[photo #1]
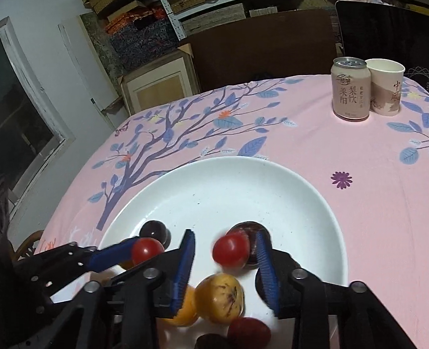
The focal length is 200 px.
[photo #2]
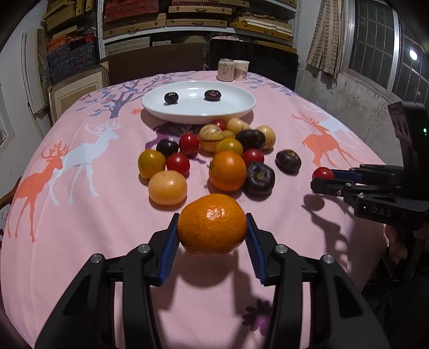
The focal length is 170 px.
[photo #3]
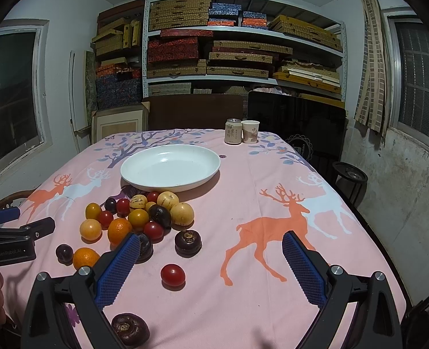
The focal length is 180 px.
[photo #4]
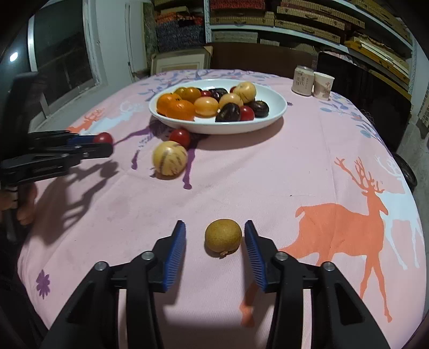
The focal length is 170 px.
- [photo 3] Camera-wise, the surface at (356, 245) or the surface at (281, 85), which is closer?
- the surface at (356, 245)
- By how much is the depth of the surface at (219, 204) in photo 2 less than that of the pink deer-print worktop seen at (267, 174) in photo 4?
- 87 mm
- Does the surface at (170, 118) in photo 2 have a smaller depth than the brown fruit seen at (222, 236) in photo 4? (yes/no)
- no
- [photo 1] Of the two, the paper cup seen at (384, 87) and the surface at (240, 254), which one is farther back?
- the paper cup seen at (384, 87)
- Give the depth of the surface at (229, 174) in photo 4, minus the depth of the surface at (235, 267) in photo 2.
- 55 mm
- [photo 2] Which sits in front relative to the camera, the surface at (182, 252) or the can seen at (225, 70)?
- the surface at (182, 252)
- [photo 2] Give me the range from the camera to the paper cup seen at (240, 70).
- 557 mm
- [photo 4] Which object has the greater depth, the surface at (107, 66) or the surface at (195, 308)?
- the surface at (107, 66)
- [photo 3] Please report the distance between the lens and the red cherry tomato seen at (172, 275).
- 184 mm
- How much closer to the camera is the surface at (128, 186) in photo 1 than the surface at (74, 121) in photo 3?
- 891 mm
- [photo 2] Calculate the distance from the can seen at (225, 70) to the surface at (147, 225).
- 601 mm
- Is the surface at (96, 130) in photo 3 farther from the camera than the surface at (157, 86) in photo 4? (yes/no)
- yes
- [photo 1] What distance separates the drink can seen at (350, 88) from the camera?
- 224 mm
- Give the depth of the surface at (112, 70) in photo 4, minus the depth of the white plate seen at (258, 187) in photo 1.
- 778 mm
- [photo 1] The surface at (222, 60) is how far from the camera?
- 1070 mm
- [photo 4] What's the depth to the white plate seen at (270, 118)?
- 206 mm
